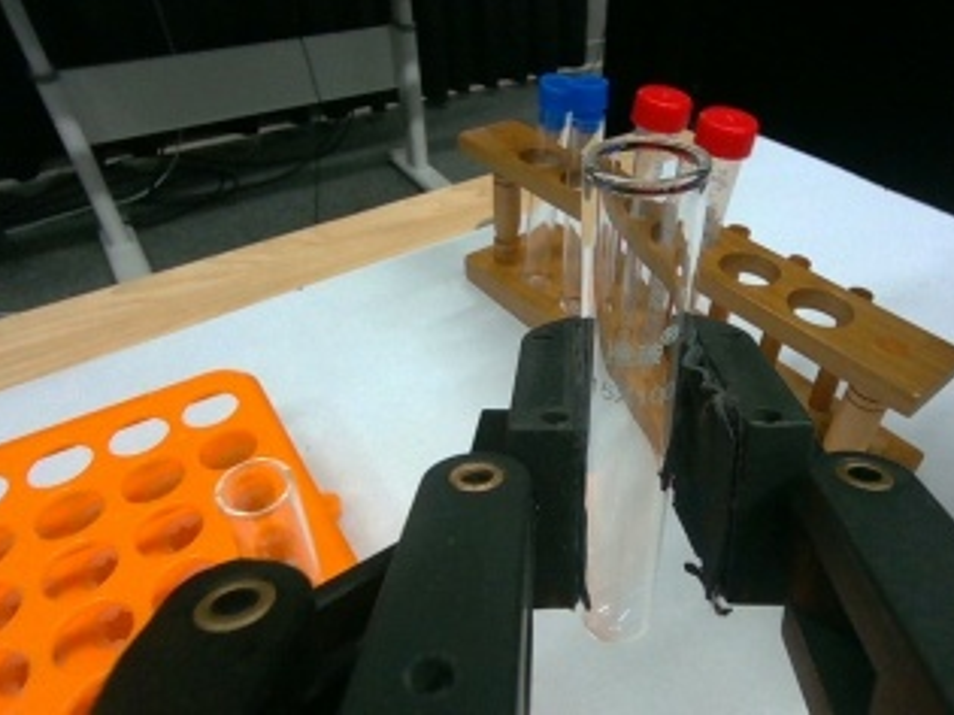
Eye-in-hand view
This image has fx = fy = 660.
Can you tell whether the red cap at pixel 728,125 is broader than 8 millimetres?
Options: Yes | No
Yes
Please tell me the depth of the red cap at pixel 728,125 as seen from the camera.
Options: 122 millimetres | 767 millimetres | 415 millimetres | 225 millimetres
225 millimetres
